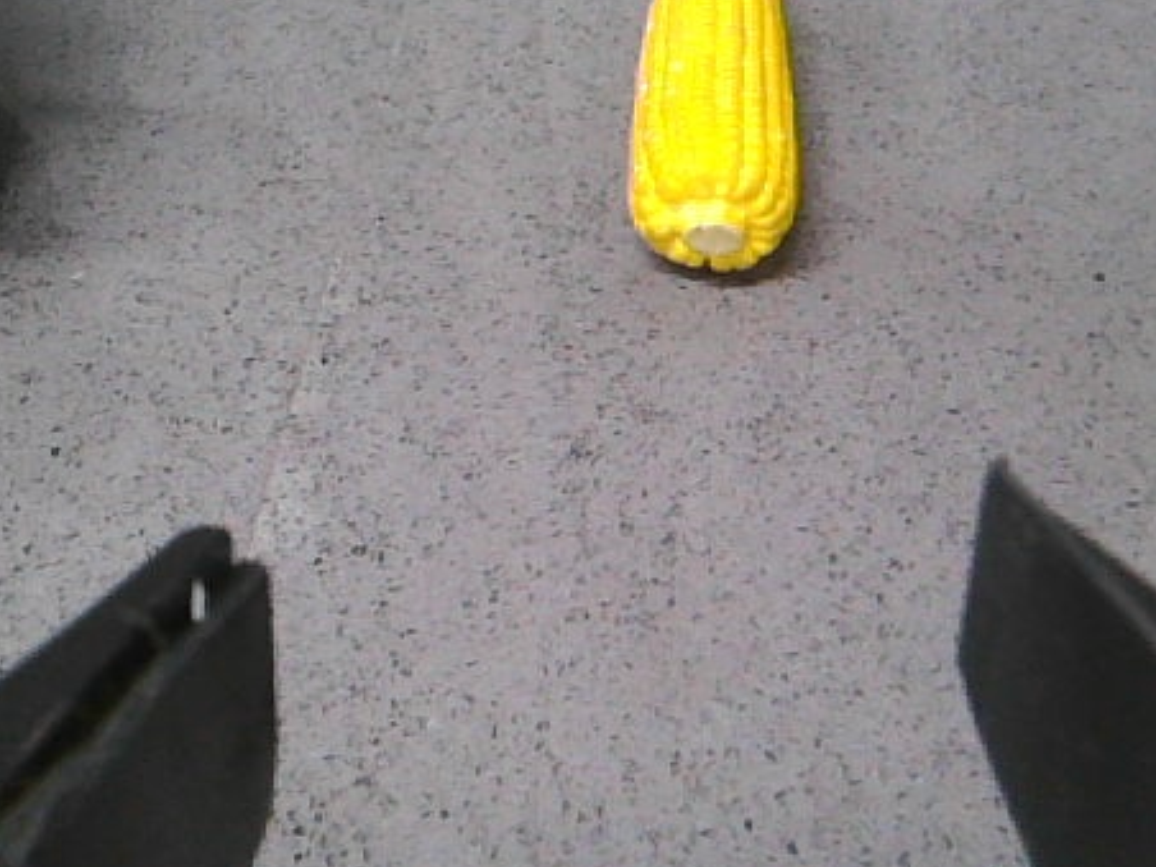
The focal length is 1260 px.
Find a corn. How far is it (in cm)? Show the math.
Position in the image: (714, 136)
Edges: (637, 82), (791, 91)
Span in the image = sqrt((791 - 637)^2 + (91 - 82)^2) = 154 px
Physical span: about 4.8 cm
Distance = focal length * physical span / span in the image = 1260 * 4.8 / 154 = 39.3 cm
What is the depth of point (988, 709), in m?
0.11
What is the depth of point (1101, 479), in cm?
33.5
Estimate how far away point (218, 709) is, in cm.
10.3
